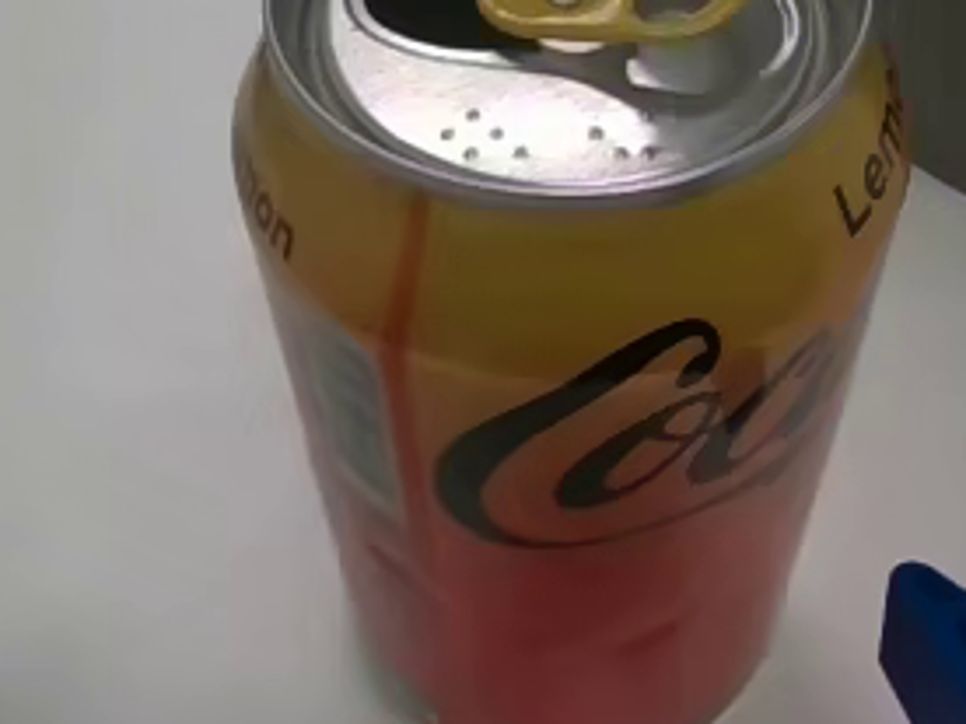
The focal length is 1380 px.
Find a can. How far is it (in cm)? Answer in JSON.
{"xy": [568, 316], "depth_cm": 11.3}
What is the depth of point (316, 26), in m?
0.125
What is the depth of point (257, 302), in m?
0.254
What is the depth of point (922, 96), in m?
0.251
